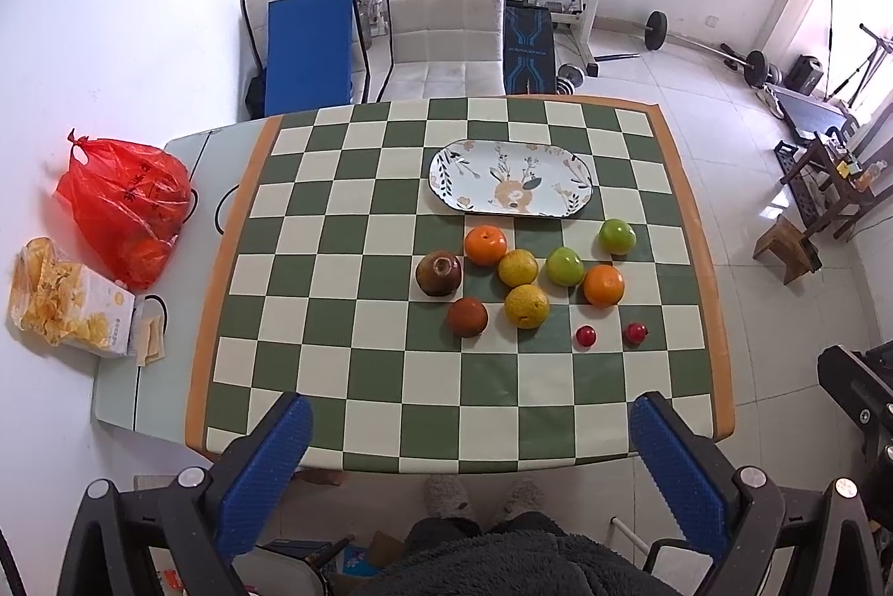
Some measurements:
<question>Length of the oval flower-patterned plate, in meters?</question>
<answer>0.280</answer>
